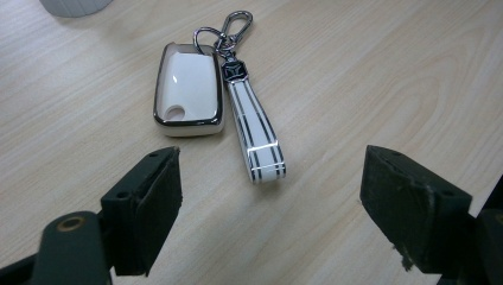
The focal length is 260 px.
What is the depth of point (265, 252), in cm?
12.8
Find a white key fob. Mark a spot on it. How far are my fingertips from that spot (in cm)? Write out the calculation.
Where the fingertips would meet: at (273, 159), depth ≈ 11.4 cm
White key fob: at (189, 97), depth ≈ 15.3 cm
Forward = object depth - fingertip depth = 15.3 - 11.4 = 3.9 cm
Right of the fingertips ≈ -4.7 cm
Down from the fingertips ≈ -3.4 cm
Total distance = √(forward² + right² + down²) = √(3.9² + (-4.7)² + (-3.4)²) = 7.0 cm
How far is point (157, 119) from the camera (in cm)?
14.9
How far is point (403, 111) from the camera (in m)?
0.17
